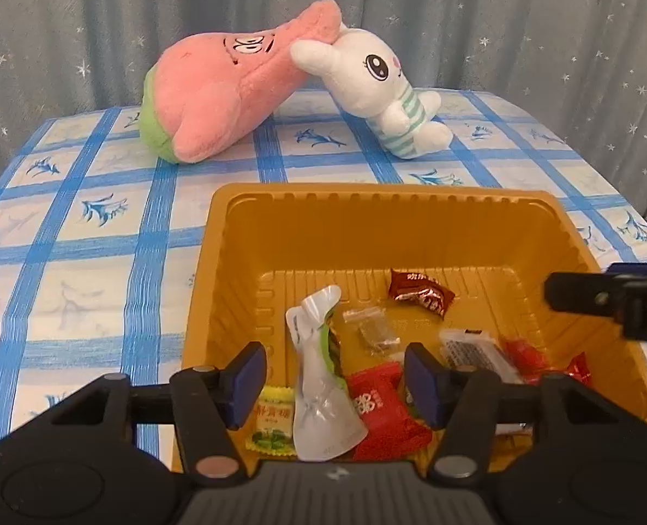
estimated depth of the red packet at <381, 406>:
21.7 cm
the dark red candy at <422, 291> observed depth:
28.8 cm
Distance (the red packet at <381, 406>, the yellow-green sachet at <272, 422>):
6.3 cm
depth of the orange tray at <381, 204>:
29.0 cm
range delta the pink plush at <228, 92> minus the yellow-green sachet at <272, 422>:
13.7 cm
camera depth of the silver pouch at <321, 398>:
21.7 cm
depth to the white bunny plush at <387, 87>:
37.6 cm
pixel <624, 364> distance from lens:
20.3 cm
